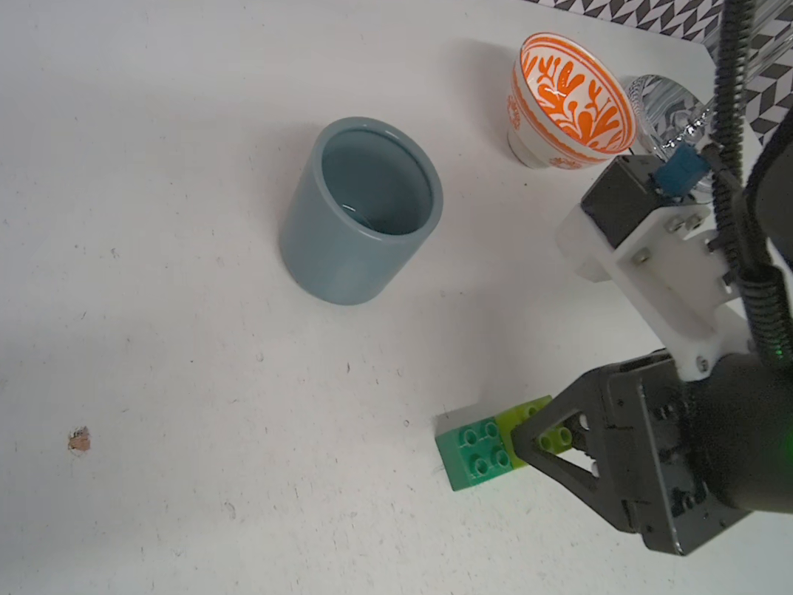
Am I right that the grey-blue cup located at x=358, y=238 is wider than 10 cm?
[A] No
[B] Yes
[A] No
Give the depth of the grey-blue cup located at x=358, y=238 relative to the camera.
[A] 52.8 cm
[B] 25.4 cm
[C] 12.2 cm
[B] 25.4 cm
